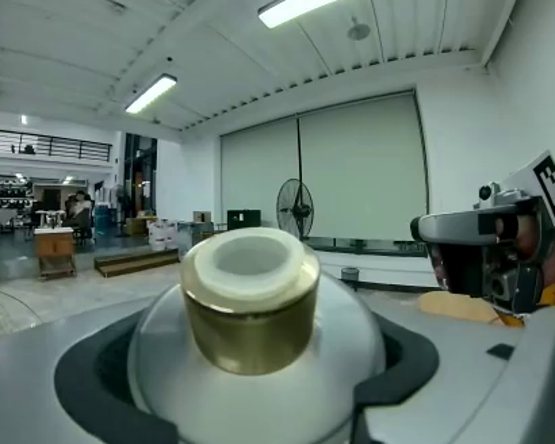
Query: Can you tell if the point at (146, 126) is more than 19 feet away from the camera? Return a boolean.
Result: false
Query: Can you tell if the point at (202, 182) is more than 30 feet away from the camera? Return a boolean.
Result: false
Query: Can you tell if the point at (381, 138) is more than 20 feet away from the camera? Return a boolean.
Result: false
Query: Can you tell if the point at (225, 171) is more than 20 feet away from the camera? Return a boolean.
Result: false
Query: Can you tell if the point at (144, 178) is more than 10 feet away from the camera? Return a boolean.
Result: true
